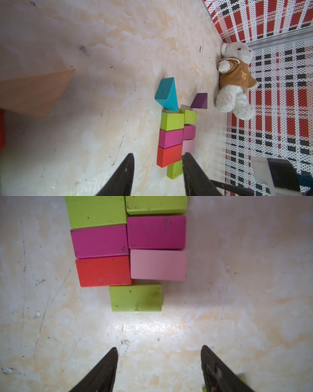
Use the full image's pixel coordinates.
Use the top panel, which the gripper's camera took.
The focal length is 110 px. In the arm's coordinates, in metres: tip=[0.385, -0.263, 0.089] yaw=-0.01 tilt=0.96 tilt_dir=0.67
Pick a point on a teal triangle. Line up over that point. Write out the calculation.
Teal triangle: pixel (166, 94)
Spot straight below the gripper: (116, 141)
Gap right in the image ≈ 0.070 m
Gap up in the image ≈ 0.061 m
Image right, in the arm's axes = (cos(yaw), sin(yaw)) = (cos(-0.01), sin(-0.01)) = (1.000, -0.010)
Image up, in the arm's axes = (-sin(yaw), cos(yaw)) = (0.010, 1.000)
Move = gap right * image right + gap up * image up = 0.070 * (1.000, -0.010) + 0.061 * (0.010, 1.000) = (0.071, 0.060) m
Goal = tip + move = (0.385, -0.263) + (0.071, 0.060) = (0.456, -0.203) m
Distance to move = sqrt(0.071^2 + 0.060^2) = 0.093 m
Already lined up (within 0.02 m)? 0.093 >= 0.02, so no
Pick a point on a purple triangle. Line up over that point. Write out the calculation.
Purple triangle: pixel (200, 101)
Spot straight below the gripper: (116, 141)
Gap right in the image ≈ 0.217 m
Gap up in the image ≈ 0.053 m
Image right, in the arm's axes = (cos(yaw), sin(yaw)) = (cos(-0.01), sin(-0.01)) = (1.000, -0.010)
Image up, in the arm's axes = (-sin(yaw), cos(yaw)) = (0.010, 1.000)
Move = gap right * image right + gap up * image up = 0.217 * (1.000, -0.010) + 0.053 * (0.010, 1.000) = (0.218, 0.051) m
Goal = tip + move = (0.385, -0.263) + (0.218, 0.051) = (0.603, -0.212) m
Distance to move = sqrt(0.218^2 + 0.051^2) = 0.224 m
Already lined up (within 0.02 m)? 0.224 >= 0.02, so no
